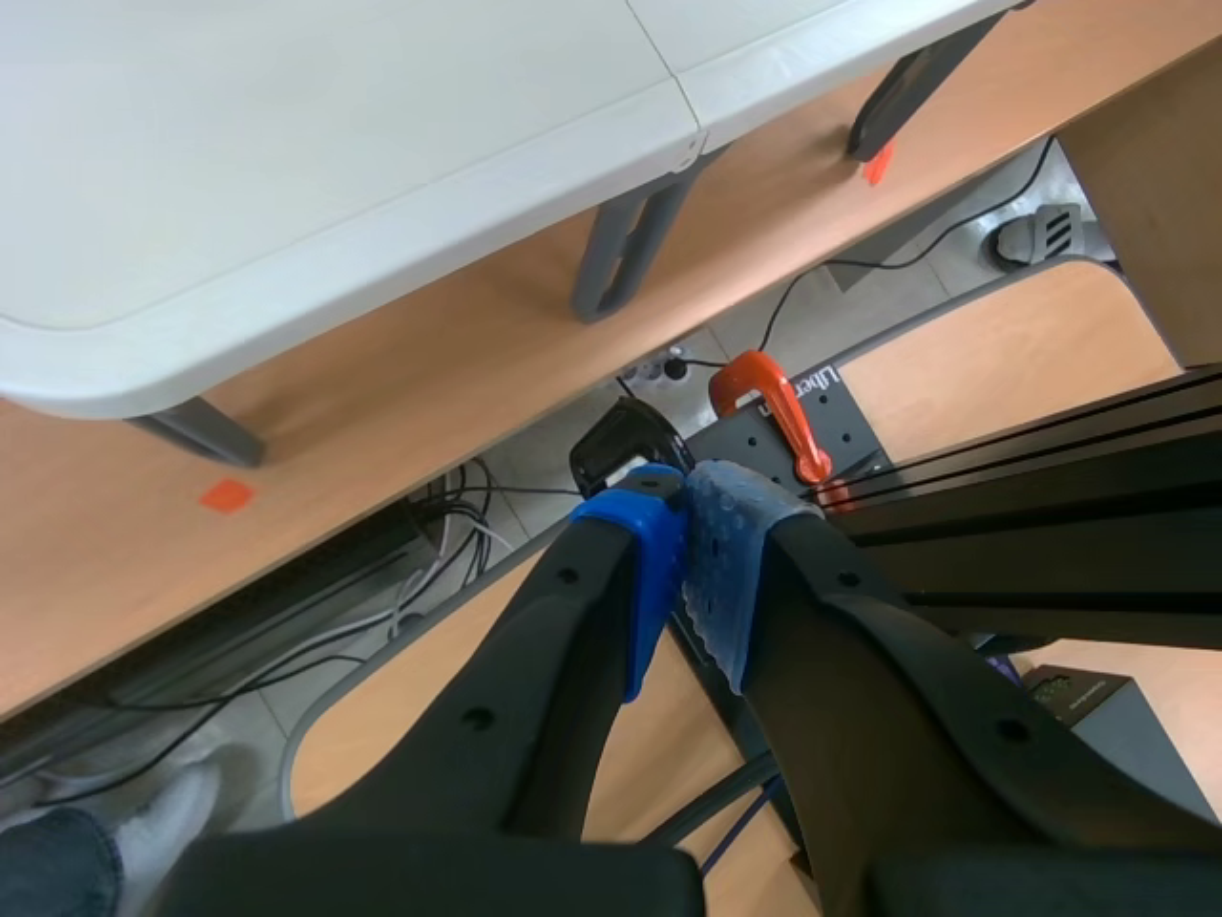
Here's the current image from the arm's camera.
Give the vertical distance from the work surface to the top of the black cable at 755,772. 1.2 inches
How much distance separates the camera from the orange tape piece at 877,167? 22.3 inches
